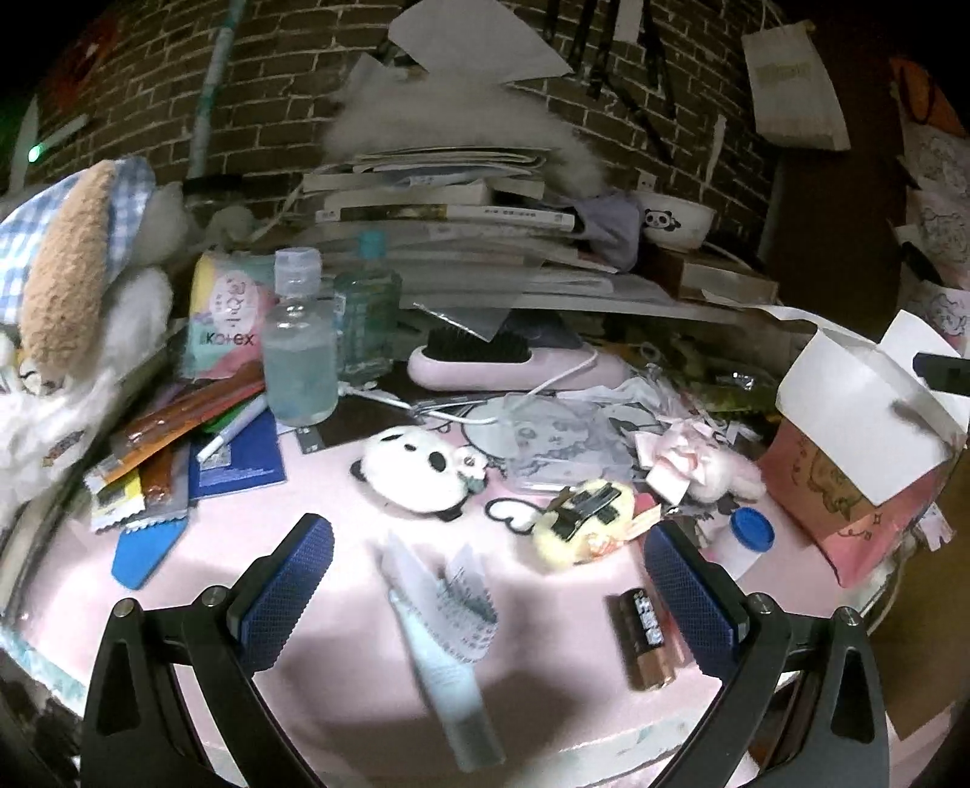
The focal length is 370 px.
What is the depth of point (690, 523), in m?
0.178
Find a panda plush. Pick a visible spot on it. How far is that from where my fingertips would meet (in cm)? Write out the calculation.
Where the fingertips would meet: pixel (483, 510), depth: about 13.1 cm
Panda plush: pixel (409, 466), depth: about 16.6 cm
Ahead = object depth - fingertip depth = 16.6 - 13.1 = 3.5 cm
Right of the fingertips: about -3.4 cm
Down from the fingertips: about -1.1 cm
Straight-line distance = sqrt(ahead^2 + right^2 + down^2) = sqrt(3.5^2 + (-3.4)^2 + (-1.1)^2) = 5.0 cm
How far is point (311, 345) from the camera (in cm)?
18.9
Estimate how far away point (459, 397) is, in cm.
27.4
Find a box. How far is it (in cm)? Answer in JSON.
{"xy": [689, 274], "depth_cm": 33.0}
